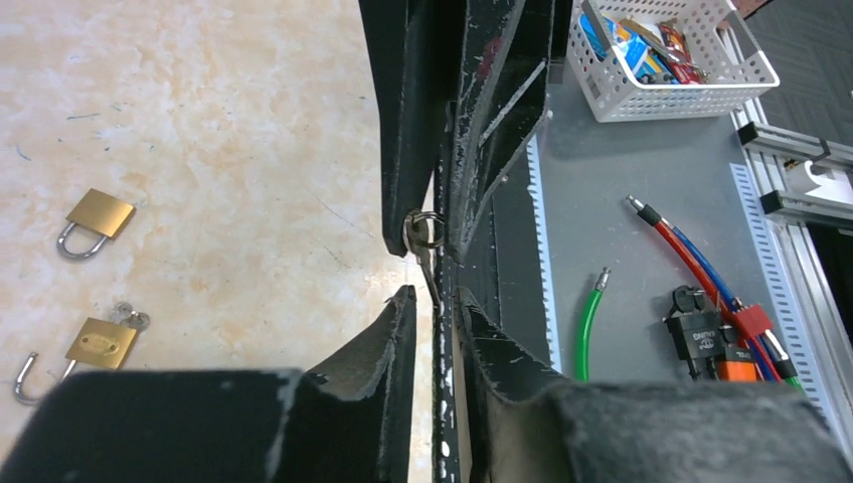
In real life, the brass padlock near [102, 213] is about 5.8 centimeters long.
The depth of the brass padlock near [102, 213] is 35.0 centimeters.
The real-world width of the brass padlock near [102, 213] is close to 3.4 centimeters.
